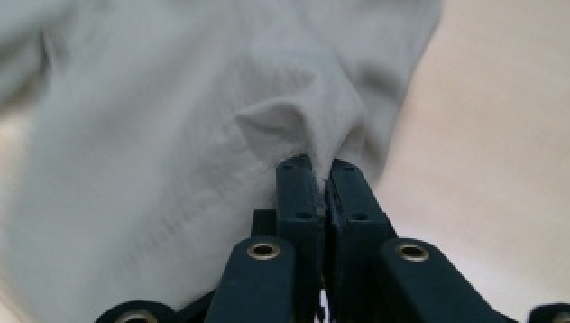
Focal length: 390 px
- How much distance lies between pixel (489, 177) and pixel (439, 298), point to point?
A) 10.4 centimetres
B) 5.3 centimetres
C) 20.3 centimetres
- C
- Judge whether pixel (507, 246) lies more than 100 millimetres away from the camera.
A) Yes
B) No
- A
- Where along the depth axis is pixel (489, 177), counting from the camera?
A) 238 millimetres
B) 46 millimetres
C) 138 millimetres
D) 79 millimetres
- A
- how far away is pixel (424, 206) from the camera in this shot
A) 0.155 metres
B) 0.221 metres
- B
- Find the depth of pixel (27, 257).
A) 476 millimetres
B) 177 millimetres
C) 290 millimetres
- B
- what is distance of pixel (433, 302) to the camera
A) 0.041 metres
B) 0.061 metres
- B
